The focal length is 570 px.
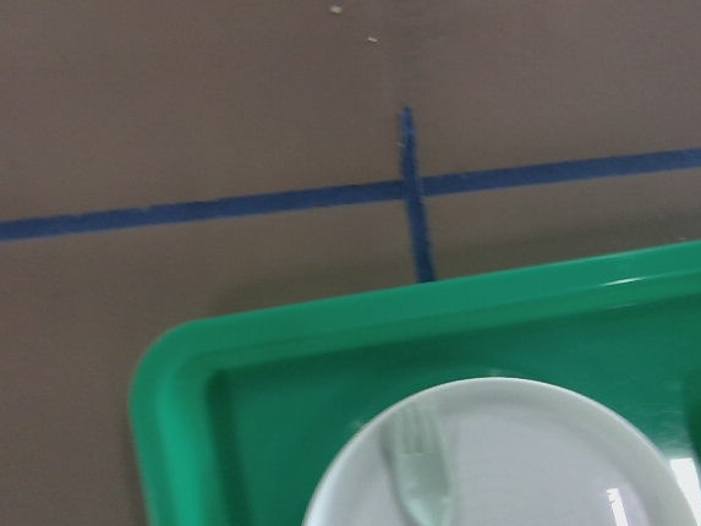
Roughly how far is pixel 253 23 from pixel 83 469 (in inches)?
9.13

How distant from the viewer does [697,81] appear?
0.284m

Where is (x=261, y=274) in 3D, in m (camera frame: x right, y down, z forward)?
(-0.043, 0.006, 0.278)

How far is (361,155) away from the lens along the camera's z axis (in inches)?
11.10

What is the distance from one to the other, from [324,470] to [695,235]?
8.49 inches

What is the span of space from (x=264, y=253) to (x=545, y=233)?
0.454 feet

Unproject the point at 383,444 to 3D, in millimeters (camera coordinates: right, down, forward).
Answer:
(15, 83, 258)

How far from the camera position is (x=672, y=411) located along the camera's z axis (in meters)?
0.271

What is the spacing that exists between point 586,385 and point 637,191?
10.0cm

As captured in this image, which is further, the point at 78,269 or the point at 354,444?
the point at 78,269

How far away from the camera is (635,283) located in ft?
0.808

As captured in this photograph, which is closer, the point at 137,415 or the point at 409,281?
the point at 137,415

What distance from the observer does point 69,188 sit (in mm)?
281

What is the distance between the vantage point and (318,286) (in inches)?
10.94

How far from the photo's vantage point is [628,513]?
0.853 ft

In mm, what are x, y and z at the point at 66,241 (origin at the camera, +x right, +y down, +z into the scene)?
(-138, -10, 280)

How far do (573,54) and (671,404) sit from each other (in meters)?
0.179

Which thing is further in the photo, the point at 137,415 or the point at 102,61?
the point at 102,61

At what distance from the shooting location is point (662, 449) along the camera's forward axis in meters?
0.270

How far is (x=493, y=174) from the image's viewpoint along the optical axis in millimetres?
281

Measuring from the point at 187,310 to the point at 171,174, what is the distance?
0.067 m
